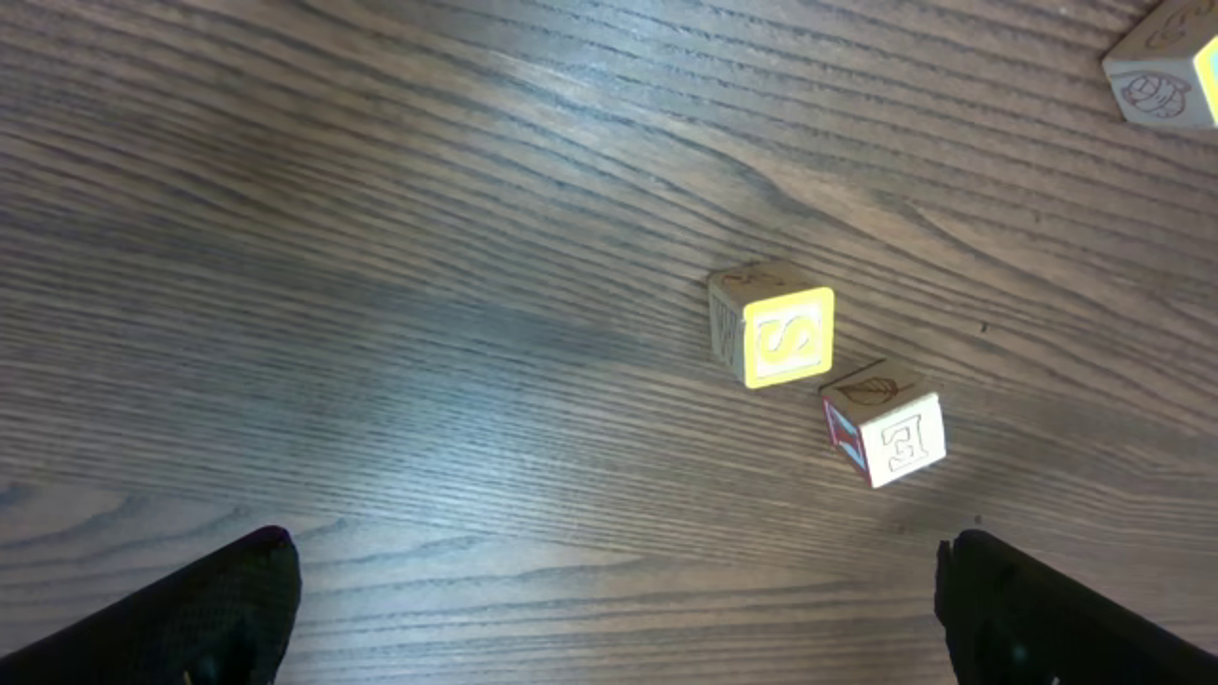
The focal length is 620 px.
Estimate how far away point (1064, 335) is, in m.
0.256
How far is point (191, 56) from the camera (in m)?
0.157
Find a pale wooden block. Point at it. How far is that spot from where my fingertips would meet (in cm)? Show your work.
Where the fingertips would meet: pixel (605, 562), depth ≈ 9.5 cm
Pale wooden block: pixel (882, 402), depth ≈ 21.9 cm
Ahead = object depth - fingertip depth = 21.9 - 9.5 = 12.4 cm
Right of the fingertips ≈ 9.7 cm
Down from the fingertips ≈ -1.3 cm
Straight-line distance = √(ahead² + right² + down²) = √(12.4² + 9.7² + (-1.3)²) = 15.8 cm
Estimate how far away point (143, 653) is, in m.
0.064
